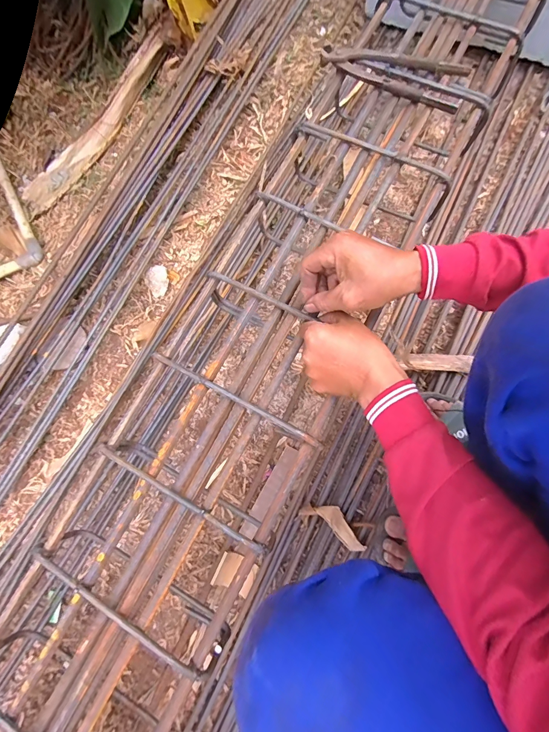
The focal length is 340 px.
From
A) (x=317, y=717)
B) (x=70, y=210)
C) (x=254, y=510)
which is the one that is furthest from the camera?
(x=70, y=210)

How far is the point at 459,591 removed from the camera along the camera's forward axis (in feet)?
0.83

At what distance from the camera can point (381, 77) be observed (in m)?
0.49

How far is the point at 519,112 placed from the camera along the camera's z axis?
2.455ft

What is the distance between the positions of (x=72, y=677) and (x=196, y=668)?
13.9 centimetres

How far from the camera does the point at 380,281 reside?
1.102 ft

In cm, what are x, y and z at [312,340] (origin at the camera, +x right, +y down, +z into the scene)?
(4.0, -2.6, 35.6)

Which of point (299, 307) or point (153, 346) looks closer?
point (299, 307)

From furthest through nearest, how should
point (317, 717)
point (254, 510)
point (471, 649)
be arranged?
point (254, 510), point (471, 649), point (317, 717)

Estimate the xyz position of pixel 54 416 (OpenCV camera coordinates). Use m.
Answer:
(-0.424, 0.097, 0.656)

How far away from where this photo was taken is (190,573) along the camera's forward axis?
0.60 metres

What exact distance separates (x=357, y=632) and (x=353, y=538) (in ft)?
1.11

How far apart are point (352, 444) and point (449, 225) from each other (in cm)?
49.1

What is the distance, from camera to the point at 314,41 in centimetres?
74.9

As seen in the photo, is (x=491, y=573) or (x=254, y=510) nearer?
(x=491, y=573)

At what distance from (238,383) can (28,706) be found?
0.63 metres

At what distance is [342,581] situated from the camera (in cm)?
27.2

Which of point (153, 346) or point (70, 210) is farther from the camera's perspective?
point (70, 210)

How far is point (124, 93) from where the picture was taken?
0.75 metres

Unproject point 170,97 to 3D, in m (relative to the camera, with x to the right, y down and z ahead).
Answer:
(-0.231, -0.594, 0.754)

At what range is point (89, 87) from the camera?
32.18 inches

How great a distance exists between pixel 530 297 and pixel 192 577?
2.092 ft

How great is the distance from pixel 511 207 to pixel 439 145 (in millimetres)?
207
